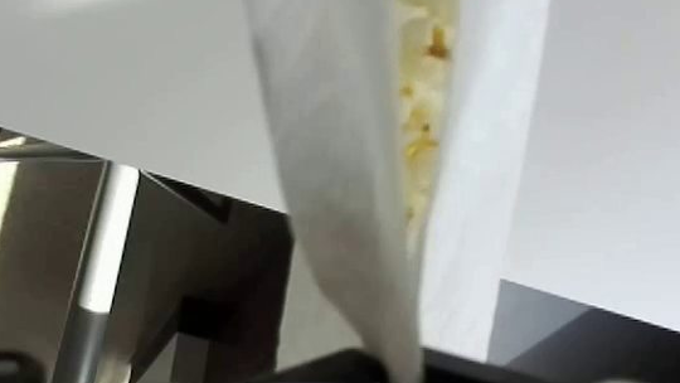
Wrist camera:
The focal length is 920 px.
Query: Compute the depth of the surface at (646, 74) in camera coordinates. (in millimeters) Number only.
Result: 475
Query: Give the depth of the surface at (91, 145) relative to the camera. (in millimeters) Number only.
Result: 563
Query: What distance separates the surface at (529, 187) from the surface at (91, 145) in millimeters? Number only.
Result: 261
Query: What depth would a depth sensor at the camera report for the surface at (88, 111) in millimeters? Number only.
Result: 535
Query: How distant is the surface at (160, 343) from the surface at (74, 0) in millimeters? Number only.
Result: 2129
